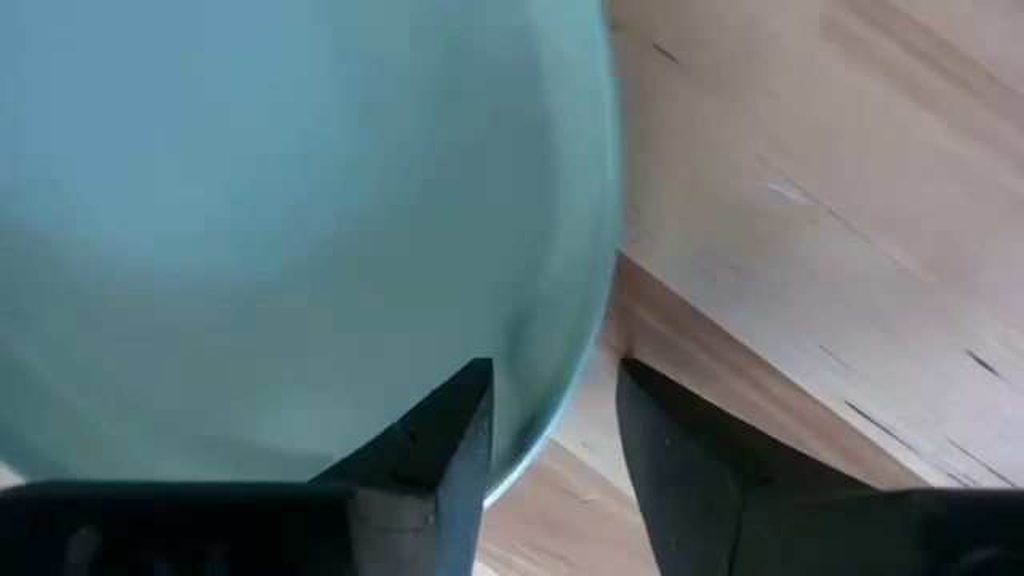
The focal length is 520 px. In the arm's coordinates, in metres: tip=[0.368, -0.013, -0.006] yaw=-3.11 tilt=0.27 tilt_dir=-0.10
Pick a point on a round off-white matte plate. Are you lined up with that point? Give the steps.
Round off-white matte plate: at (311, 173)
Spot straight below the gripper: (563, 382)
Error right in the picture ≈ -0.054 m
Error up in the picture ≈ 0.043 m
Picture right, in the arm's axes = (cos(yaw), sin(yaw)) = (cos(-3.11), sin(-3.11)) = (-1.000, -0.032)
Picture up, in the arm's axes = (-sin(yaw), cos(yaw)) = (0.032, -1.000)
Move = error right * picture right + error up * picture up = -0.054 * (-1.000, -0.032) + 0.043 * (0.032, -1.000) = (0.055, -0.041) m
Goal = tip + move = (0.368, -0.013) + (0.055, -0.041) = (0.423, -0.054) m
Distance to move = sqrt(0.055^2 + (-0.041)^2) = 0.069 m
Lined up (within 0.02 m)? 0.069 >= 0.02, so no
